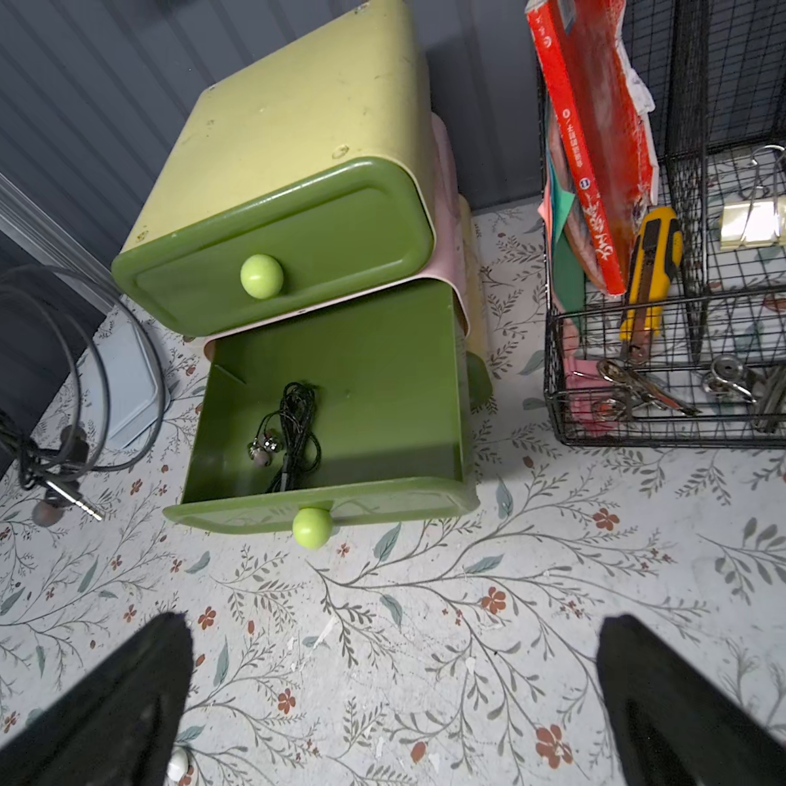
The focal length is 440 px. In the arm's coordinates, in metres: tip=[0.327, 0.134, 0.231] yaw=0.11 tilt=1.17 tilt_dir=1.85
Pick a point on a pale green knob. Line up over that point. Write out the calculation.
Pale green knob: pixel (262, 271)
Spot straight below the gripper: (545, 718)
Error right in the image ≈ -0.091 m
Error up in the image ≈ 0.179 m
Image right, in the arm's axes = (cos(yaw), sin(yaw)) = (cos(0.11), sin(0.11)) = (0.994, 0.110)
Image up, in the arm's axes = (-sin(yaw), cos(yaw)) = (-0.110, 0.994)
Move = error right · image right + error up · image up = -0.091 · (0.994, 0.110) + 0.179 · (-0.110, 0.994) = (-0.110, 0.168) m
New position = tip + move = (0.327, 0.134) + (-0.110, 0.168) = (0.217, 0.302) m
Distance to move = √((-0.110)² + 0.168²) = 0.201 m
Already lined up (within 0.02 m)? 0.201 ≥ 0.02, so no
